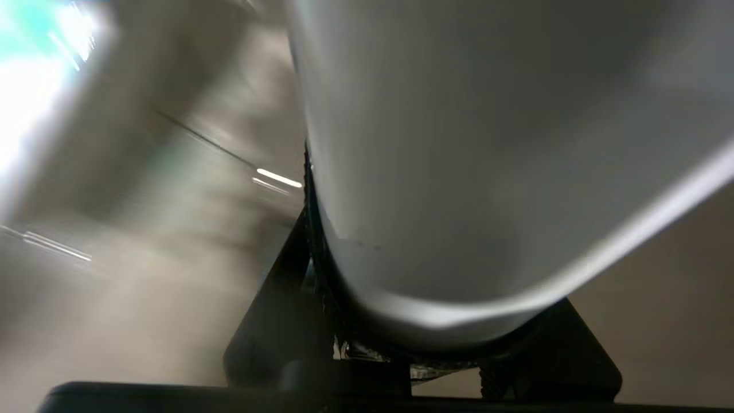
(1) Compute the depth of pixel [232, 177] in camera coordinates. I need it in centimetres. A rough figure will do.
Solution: 53 centimetres
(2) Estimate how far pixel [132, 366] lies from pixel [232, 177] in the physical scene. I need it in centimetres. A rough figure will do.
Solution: 31 centimetres
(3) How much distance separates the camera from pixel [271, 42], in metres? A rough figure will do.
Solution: 0.51 metres
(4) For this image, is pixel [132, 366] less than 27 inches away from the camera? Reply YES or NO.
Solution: YES
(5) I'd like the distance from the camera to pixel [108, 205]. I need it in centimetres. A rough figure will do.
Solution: 45 centimetres
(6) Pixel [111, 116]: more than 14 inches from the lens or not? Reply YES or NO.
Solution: YES
